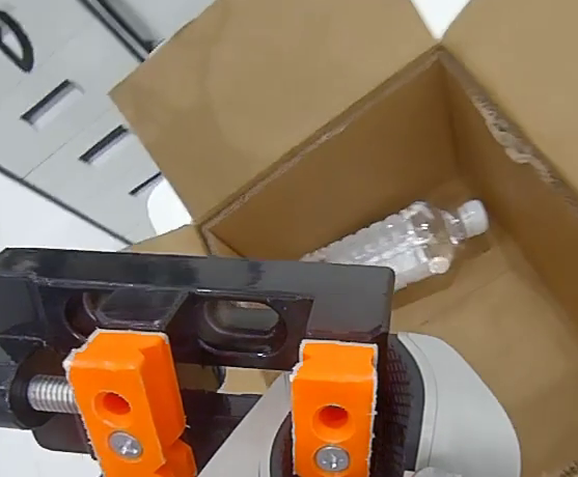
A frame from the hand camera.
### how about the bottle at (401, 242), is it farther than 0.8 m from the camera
Nope

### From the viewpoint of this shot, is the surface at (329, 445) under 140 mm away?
Yep

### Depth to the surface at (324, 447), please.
~9.7 cm

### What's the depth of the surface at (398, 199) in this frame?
~51.7 cm

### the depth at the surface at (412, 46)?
~40.0 cm

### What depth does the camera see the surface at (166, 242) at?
~40.8 cm

